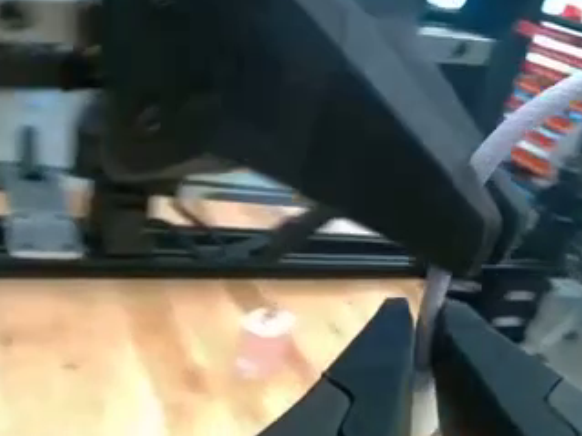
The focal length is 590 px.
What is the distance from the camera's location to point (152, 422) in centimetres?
38.2

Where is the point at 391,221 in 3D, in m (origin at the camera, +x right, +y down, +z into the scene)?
(0.018, 0.001, 0.102)

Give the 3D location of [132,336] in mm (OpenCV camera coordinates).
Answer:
(-115, 88, 454)

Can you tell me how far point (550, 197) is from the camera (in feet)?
2.641

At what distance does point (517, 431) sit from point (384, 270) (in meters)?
0.588

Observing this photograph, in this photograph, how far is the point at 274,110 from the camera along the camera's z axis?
11.1cm

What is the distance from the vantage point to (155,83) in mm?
122

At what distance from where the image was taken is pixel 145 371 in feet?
1.392

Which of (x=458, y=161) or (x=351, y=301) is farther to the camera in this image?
(x=351, y=301)

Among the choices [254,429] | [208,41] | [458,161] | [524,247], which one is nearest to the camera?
[458,161]

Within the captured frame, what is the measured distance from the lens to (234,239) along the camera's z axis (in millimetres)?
575

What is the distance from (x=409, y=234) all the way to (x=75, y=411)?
334 mm

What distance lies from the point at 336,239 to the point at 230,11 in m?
0.542

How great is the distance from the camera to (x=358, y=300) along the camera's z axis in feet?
1.917

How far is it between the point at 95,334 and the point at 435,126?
15.74 inches

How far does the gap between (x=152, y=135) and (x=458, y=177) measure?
0.067 m

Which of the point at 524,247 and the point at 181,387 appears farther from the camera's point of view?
the point at 524,247

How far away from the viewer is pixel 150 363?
431 millimetres

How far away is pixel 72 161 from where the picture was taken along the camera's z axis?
51.8cm

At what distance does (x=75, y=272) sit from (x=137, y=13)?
0.417 metres

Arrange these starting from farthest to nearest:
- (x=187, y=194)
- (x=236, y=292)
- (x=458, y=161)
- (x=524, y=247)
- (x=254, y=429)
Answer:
1. (x=524, y=247)
2. (x=187, y=194)
3. (x=236, y=292)
4. (x=254, y=429)
5. (x=458, y=161)

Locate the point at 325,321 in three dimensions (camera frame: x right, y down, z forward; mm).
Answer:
(33, 94, 536)

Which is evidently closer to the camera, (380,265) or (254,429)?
(254,429)
